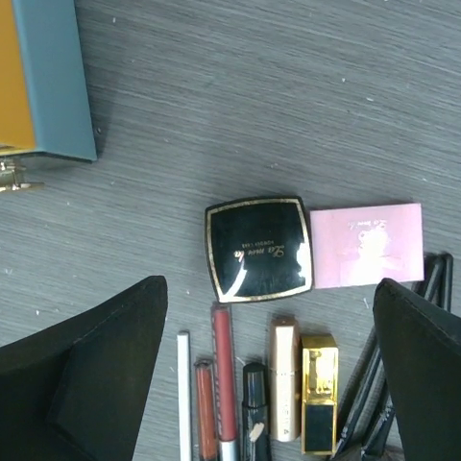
Query: Does the pink palette at (366, 239) appear somewhere other than right of the photo's centre?
Result: no
Query: Would pulling the pink palette at (366, 239) toward the black compact at (258, 244) mean dragging it to the right in the image?
Result: no
